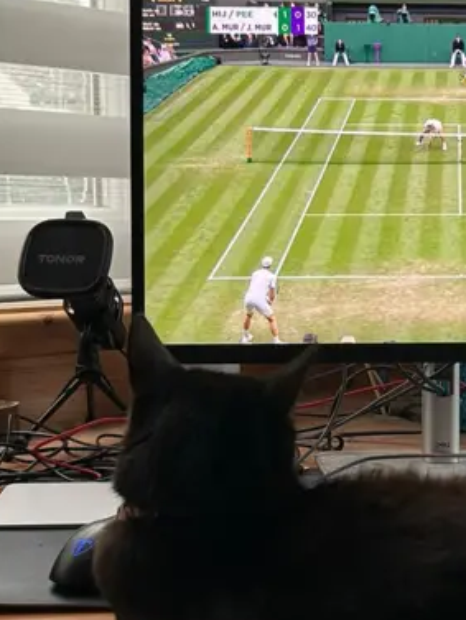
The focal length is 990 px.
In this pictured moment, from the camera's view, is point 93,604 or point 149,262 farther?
point 149,262

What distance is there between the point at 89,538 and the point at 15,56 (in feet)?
3.04

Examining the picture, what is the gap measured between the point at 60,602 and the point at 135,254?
44 cm

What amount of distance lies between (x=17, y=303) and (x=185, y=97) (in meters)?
0.54

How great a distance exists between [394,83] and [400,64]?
2 centimetres

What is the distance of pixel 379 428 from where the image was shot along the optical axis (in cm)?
137

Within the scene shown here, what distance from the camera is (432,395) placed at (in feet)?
3.71

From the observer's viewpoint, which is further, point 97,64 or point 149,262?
point 97,64

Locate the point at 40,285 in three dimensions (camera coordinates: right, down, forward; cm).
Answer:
(-21, -3, 114)

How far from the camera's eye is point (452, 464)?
1.00 metres

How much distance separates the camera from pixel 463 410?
1403mm

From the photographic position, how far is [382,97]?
109 cm

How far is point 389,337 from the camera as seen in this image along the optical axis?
1042mm

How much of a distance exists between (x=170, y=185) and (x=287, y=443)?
52cm

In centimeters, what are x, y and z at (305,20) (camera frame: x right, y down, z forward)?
(8, -32, 111)

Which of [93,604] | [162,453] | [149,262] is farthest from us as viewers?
[149,262]

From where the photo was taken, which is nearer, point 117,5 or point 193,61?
point 193,61

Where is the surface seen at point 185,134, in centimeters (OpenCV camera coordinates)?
(-5, -19, 110)

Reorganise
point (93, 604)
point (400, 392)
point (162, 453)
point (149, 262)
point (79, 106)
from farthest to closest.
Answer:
point (79, 106)
point (400, 392)
point (149, 262)
point (93, 604)
point (162, 453)

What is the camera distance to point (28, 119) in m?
1.52

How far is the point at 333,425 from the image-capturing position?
1.32 meters

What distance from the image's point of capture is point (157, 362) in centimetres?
68

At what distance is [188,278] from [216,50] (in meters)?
0.26
